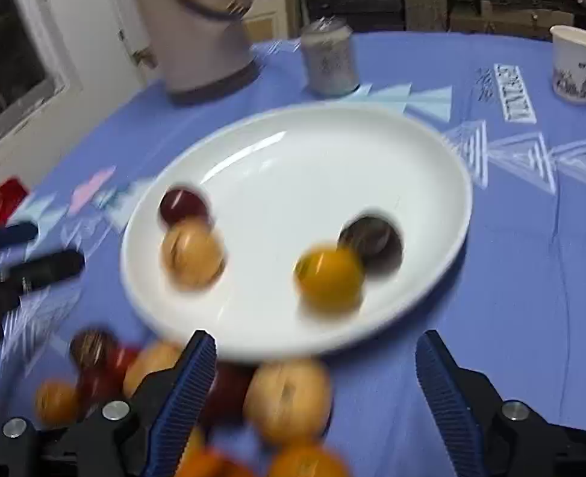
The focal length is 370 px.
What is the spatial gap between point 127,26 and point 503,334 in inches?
69.18

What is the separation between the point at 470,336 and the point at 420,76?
374 mm

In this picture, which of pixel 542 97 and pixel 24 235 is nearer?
pixel 24 235

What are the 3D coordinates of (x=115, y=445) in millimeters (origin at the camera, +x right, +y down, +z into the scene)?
(-38, 43, 63)

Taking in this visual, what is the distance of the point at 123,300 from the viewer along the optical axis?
274mm

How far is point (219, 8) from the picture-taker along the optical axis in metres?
0.450

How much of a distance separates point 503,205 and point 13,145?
4.876 feet

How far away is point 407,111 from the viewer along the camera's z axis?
378 millimetres

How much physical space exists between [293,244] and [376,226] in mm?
68

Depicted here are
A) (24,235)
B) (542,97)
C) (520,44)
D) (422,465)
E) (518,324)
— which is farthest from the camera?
(520,44)

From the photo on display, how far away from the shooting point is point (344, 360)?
0.651 ft

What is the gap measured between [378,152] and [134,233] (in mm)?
214

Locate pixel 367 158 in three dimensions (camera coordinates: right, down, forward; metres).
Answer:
(0.064, -0.070, 0.312)

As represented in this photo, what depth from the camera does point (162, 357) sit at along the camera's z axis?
183 millimetres

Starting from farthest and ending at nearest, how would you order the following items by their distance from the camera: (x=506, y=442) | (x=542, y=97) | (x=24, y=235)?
(x=542, y=97) > (x=24, y=235) > (x=506, y=442)

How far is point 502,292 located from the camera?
200 mm

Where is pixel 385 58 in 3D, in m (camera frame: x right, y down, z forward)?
(0.136, -0.275, 0.502)

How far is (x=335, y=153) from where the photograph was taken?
1.074ft

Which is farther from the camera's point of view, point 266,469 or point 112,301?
point 112,301

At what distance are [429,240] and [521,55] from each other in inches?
17.49

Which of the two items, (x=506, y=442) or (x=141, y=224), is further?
(x=141, y=224)

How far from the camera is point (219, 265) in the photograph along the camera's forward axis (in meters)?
0.253

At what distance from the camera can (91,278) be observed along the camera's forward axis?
30.2 centimetres
